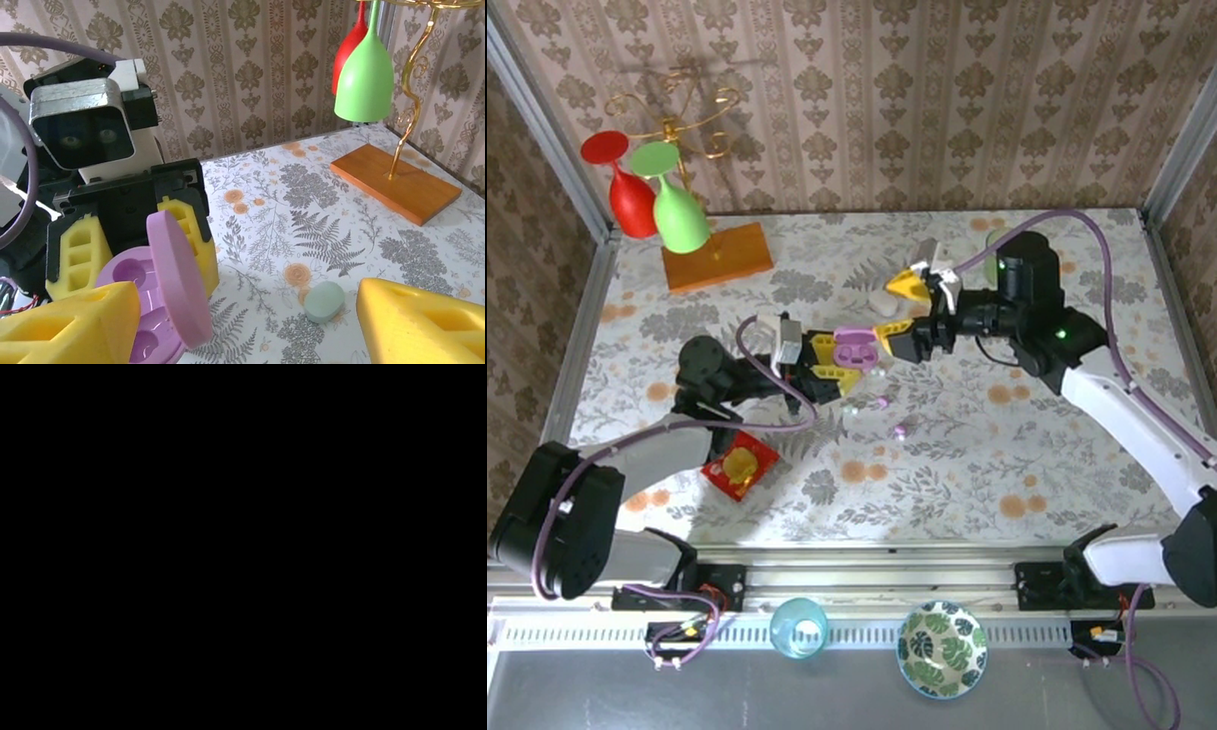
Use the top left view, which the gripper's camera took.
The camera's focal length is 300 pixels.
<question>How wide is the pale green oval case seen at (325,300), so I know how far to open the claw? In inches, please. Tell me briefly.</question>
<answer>The true width of the pale green oval case seen at (325,300) is 2.4 inches.</answer>
